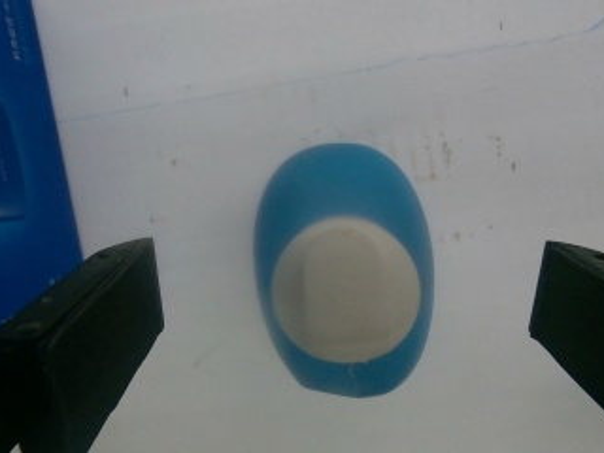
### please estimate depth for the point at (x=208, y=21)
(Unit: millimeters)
272 mm

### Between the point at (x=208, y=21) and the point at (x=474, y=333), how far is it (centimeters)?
28.8 cm

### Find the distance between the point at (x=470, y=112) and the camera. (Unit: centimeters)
27.9 cm

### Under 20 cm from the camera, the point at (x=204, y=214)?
no

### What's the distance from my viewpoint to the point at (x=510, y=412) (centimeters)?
30.3 cm

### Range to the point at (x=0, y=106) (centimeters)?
23.1 cm

